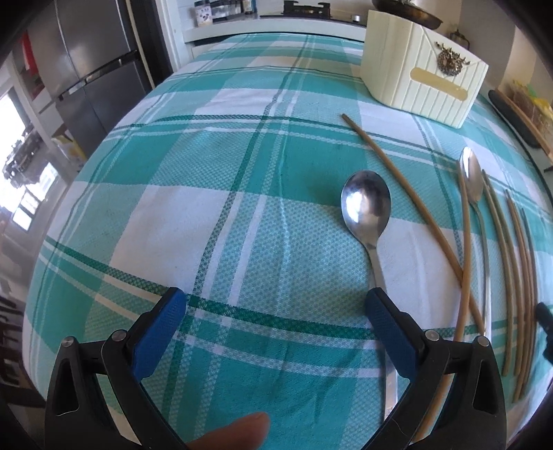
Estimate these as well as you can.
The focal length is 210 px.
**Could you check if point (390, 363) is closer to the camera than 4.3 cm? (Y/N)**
N

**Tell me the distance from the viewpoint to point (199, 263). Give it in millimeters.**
121 mm

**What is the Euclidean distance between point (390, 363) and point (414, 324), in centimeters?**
4.0 cm

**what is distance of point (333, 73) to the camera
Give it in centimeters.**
26.1 cm

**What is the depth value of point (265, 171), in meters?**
0.155 m

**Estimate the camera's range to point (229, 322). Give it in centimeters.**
10.5 cm

